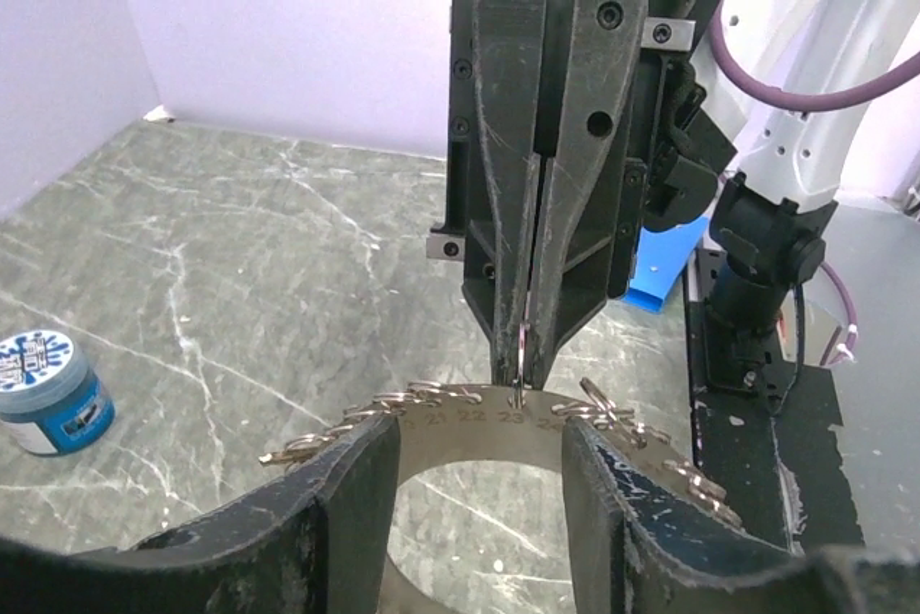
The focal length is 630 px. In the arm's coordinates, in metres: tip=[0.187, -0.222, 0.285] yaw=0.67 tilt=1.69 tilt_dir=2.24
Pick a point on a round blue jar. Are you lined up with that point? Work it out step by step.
Round blue jar: at (35, 379)
Going straight down, the gripper lands: below the image
Error right in the image ~ -0.299 m
Error up in the image ~ 0.182 m
Image right, in the arm's axes = (cos(yaw), sin(yaw)) = (cos(0.67), sin(0.67)) = (0.784, 0.621)
Image up, in the arm's axes = (-sin(yaw), cos(yaw)) = (-0.621, 0.784)
Move = error right * image right + error up * image up = -0.299 * (0.784, 0.621) + 0.182 * (-0.621, 0.784) = (-0.347, -0.043) m
Target = tip + move = (0.187, -0.222) + (-0.347, -0.043) = (-0.160, -0.265) m
Distance to move = sqrt((-0.347)**2 + (-0.043)**2) = 0.350 m
Lined up (within 0.02 m)? 0.350 >= 0.02, so no
